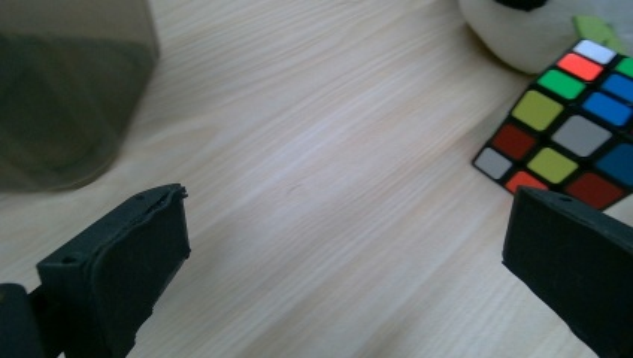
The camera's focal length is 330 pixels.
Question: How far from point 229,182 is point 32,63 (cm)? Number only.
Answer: 8.7

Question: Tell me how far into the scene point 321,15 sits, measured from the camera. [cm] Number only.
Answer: 25.7

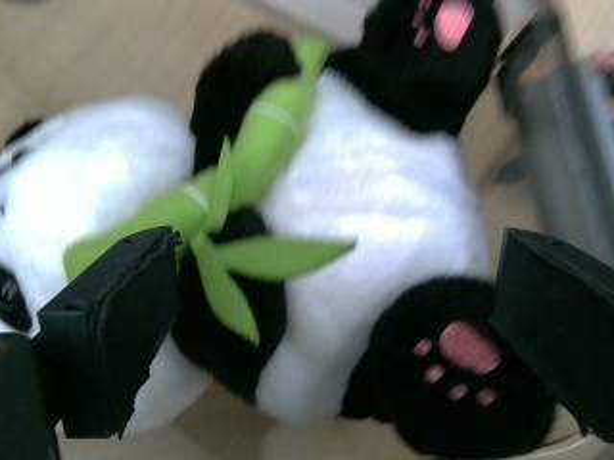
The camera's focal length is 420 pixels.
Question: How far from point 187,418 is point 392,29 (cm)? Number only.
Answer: 20.7

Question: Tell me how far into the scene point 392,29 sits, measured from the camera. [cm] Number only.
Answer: 13.5

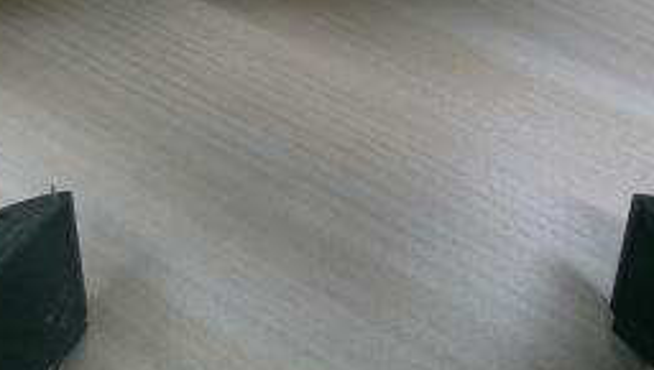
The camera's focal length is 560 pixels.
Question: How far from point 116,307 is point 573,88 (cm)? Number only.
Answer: 10.5

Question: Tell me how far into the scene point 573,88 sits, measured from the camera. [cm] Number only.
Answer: 12.4

